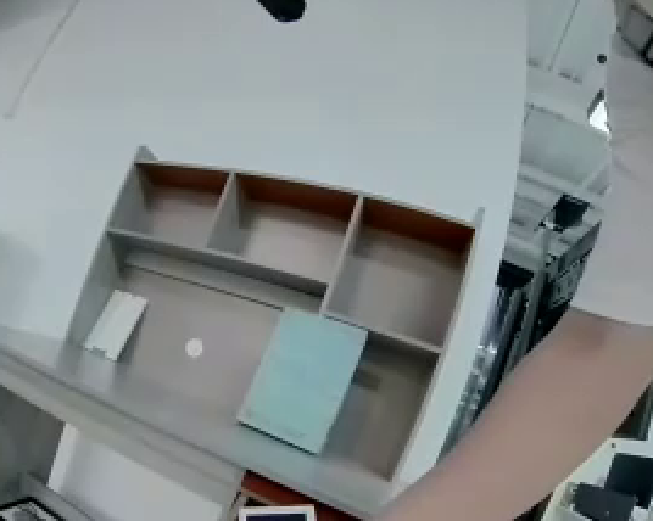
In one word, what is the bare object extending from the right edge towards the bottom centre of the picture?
Arm
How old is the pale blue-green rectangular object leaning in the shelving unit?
The age of that object cannot be determined from the photo.
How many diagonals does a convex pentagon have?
A convex pentagon has five diagonals.
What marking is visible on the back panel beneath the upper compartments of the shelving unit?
A round white spot
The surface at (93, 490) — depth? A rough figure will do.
About 74 cm
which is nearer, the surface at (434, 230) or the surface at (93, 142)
The surface at (434, 230)
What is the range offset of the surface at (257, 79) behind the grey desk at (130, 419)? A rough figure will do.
About 77 cm
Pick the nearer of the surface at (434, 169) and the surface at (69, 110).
The surface at (434, 169)
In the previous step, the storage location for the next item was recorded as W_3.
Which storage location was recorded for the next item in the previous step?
W_3
